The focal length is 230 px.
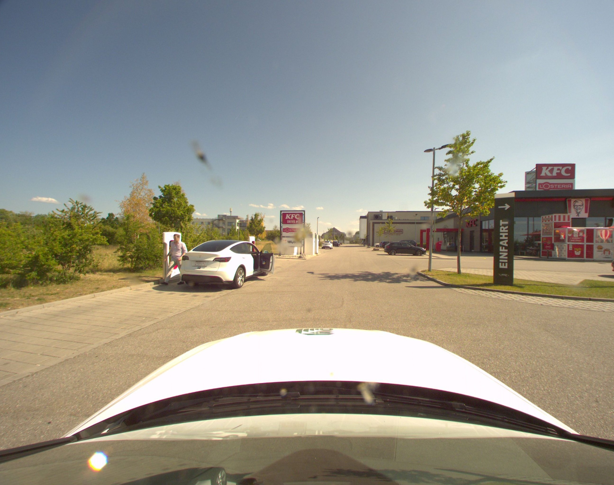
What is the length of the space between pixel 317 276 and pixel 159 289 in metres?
5.89

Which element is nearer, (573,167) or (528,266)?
(528,266)

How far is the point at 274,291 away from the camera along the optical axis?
726cm

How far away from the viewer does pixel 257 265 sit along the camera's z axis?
10179mm

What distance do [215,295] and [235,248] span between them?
1.81 meters

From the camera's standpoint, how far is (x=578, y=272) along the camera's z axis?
1251cm

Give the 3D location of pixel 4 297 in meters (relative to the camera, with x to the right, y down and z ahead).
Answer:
(-7.12, 1.28, 5.34)

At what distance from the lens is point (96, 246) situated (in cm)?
808

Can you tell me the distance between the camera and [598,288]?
24.2 ft

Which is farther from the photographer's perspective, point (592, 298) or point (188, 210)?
point (188, 210)

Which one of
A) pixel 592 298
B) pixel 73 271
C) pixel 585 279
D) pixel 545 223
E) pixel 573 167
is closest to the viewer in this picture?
pixel 592 298

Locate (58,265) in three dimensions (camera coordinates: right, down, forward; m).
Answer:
(-7.45, 0.71, 6.76)

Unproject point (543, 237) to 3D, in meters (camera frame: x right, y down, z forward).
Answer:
(20.65, -0.33, 20.47)

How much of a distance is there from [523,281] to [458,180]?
4353 millimetres

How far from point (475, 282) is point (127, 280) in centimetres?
1215

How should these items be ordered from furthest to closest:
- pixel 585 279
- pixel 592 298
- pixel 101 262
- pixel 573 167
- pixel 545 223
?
pixel 573 167, pixel 545 223, pixel 585 279, pixel 101 262, pixel 592 298

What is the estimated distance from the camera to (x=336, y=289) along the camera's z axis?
24.5 feet

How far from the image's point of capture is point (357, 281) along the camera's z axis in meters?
8.67

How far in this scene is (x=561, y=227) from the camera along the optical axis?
1906 cm

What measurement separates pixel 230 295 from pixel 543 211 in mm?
32209

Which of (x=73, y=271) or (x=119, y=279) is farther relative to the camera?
(x=119, y=279)

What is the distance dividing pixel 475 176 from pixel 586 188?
955 inches

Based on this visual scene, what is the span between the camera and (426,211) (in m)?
61.0
